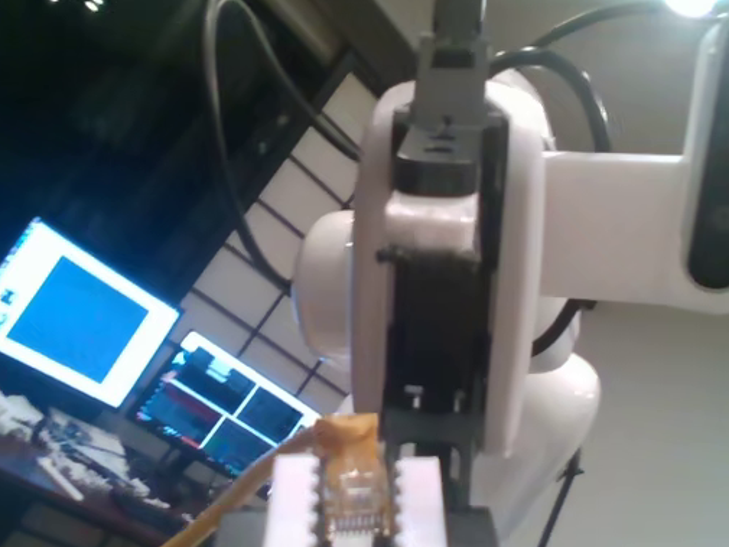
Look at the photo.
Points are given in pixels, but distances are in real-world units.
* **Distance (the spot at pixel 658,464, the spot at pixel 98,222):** 184 cm
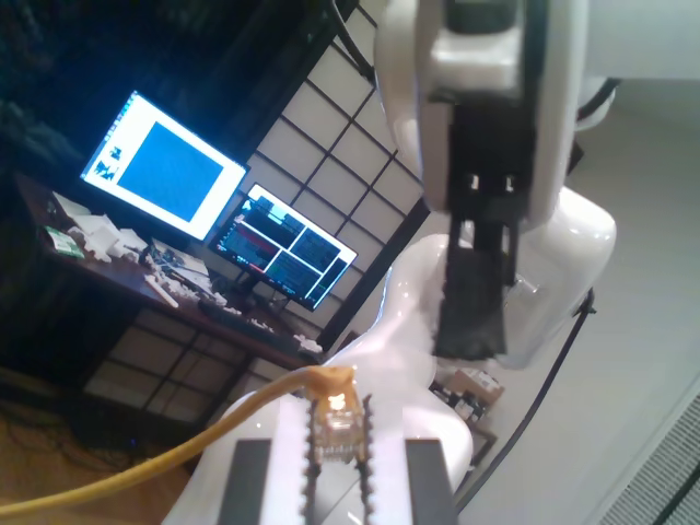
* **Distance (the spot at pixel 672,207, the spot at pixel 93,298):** 224 cm
